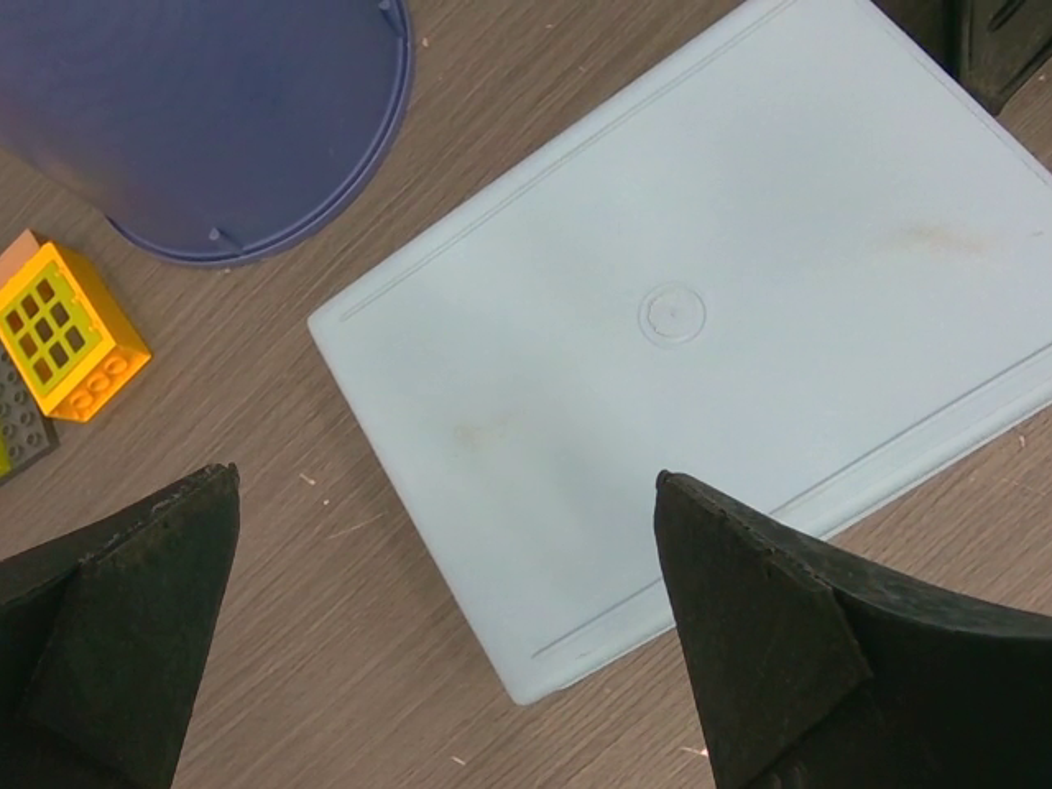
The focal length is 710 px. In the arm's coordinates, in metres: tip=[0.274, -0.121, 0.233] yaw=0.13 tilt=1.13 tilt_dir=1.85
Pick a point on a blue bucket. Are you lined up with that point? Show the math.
Blue bucket: at (207, 110)
Where the gripper would land, going straight down: (553, 524)
Gap right in the picture ≈ -0.150 m
Gap up in the picture ≈ 0.191 m
Picture right, in the arm's axes = (cos(yaw), sin(yaw)) = (cos(0.13), sin(0.13)) = (0.992, 0.130)
Picture up, in the arm's axes = (-sin(yaw), cos(yaw)) = (-0.130, 0.992)
Move = gap right × picture right + gap up × picture up = -0.150 × (0.992, 0.130) + 0.191 × (-0.130, 0.992) = (-0.174, 0.170) m
Goal = tip + move = (0.274, -0.121) + (-0.174, 0.170) = (0.100, 0.049) m
Length of the move = √((-0.174)² + 0.170²) = 0.243 m
Lined up (within 0.02 m)? 0.243 ≥ 0.02, so no
